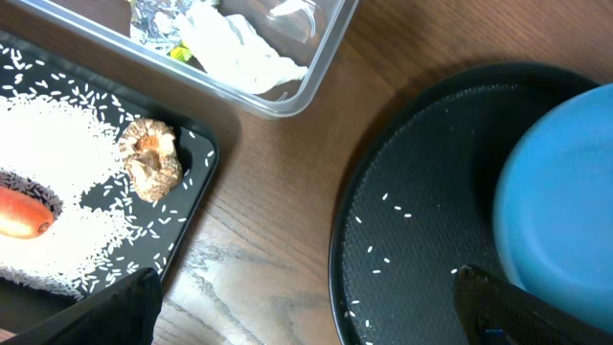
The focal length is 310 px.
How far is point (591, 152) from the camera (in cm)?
30.3
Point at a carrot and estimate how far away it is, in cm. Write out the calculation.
Pixel: (26, 218)
Edge pixels: (26, 195), (26, 238)
Span in pixels = 238 - 195 = 43 px
Physical span ≈ 3.2 cm
Distance from the camera = focal length · physical span / span in pixels = 310 · 3.2 / 43 = 23.1 cm
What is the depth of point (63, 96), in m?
0.25
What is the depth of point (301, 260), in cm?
27.8
